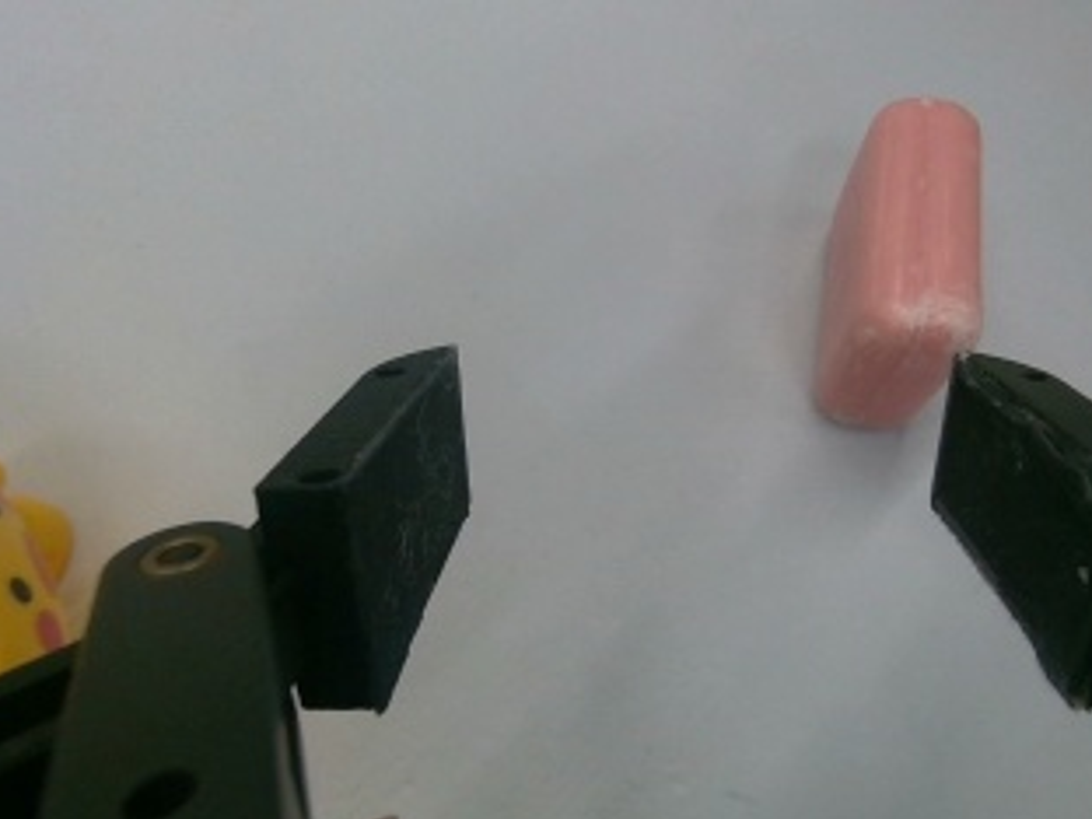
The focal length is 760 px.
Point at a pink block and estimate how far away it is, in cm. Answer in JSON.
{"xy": [904, 320], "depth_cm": 17.0}
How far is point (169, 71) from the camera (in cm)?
26.1
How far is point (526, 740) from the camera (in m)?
0.180
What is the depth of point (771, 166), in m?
0.253
